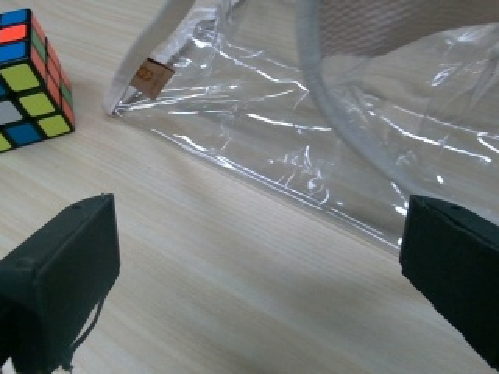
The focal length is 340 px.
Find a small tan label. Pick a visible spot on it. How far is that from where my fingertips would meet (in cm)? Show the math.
Where the fingertips would meet: pixel (257, 206), depth ≈ 11.2 cm
Small tan label: pixel (153, 74), depth ≈ 20.4 cm
Ahead = object depth − fingertip depth = 20.4 − 11.2 = 9.2 cm
Right of the fingertips ≈ -5.5 cm
Down from the fingertips ≈ -7.5 cm
Straight-line distance = √(ahead² + right² + down²) = √(9.2² + (-5.5)² + (-7.5)²) = 13.1 cm
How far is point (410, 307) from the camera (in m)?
0.148
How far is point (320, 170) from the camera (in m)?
0.193
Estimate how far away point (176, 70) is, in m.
0.252
